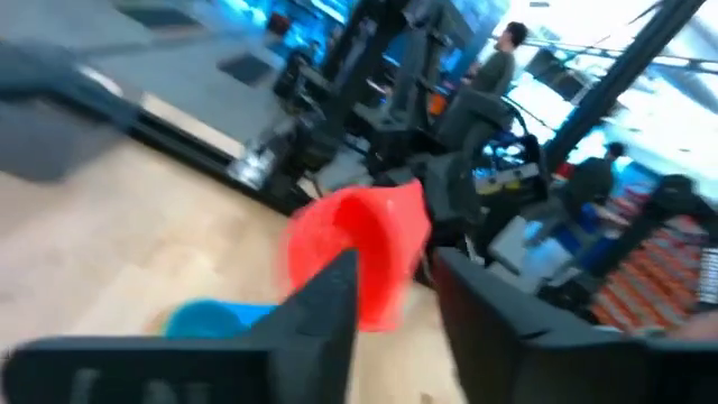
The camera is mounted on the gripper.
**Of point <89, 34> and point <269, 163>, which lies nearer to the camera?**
point <269, 163>

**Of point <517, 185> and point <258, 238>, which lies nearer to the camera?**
point <517, 185>

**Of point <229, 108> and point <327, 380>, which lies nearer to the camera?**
point <327, 380>

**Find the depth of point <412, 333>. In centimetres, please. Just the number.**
55.3

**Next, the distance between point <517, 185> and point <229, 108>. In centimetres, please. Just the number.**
319.6

